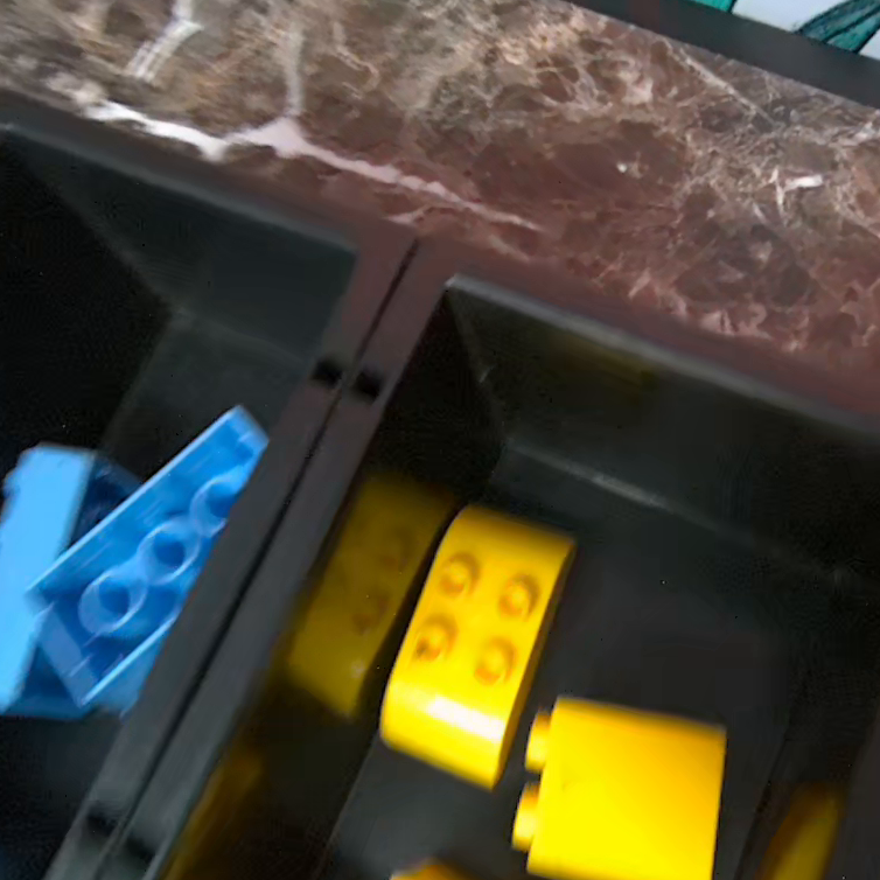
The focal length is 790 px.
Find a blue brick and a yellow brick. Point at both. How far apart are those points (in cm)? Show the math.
Blue brick: at (65, 488), depth ~ 21.0 cm
Yellow brick: at (462, 672), depth ~ 19.3 cm
Difference in the image plane ~ 11.6 cm
Depth difference = 21.0 - 19.3 = 1.7 cm
Total distance = sqrt(difference in the image plane**2 + depth difference**2) = sqrt(11.6**2 + 1.7**2) = 11.7 cm
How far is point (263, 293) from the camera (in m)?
0.211
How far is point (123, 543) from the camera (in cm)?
19.1
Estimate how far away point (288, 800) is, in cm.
17.4
